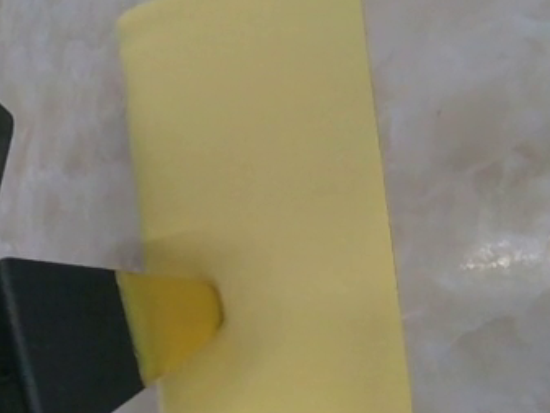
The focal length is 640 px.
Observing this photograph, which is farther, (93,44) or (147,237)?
(93,44)

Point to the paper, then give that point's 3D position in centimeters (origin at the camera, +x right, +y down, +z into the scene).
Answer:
[279,164], at (0.2, -1.5, 23.0)

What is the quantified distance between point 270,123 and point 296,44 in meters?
0.029

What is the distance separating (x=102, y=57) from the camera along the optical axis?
329mm

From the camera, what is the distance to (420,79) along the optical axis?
185mm

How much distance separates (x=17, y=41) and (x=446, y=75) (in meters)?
0.328

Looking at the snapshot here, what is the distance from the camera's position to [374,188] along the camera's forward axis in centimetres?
19.9

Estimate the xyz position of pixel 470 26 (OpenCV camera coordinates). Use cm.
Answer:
(5.1, -4.7, 17.2)

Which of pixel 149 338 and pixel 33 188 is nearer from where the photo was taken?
pixel 149 338

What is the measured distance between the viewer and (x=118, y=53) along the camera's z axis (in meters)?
0.315

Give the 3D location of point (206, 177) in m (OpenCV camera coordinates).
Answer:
(-0.028, -0.012, 0.264)

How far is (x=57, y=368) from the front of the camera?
0.179 m

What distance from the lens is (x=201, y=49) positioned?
0.864ft

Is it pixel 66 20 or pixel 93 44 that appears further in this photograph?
pixel 66 20

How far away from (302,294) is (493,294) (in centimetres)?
7.3

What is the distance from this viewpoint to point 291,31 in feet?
0.733

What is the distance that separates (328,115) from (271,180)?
1.41 inches

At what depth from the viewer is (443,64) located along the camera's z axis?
17.9cm
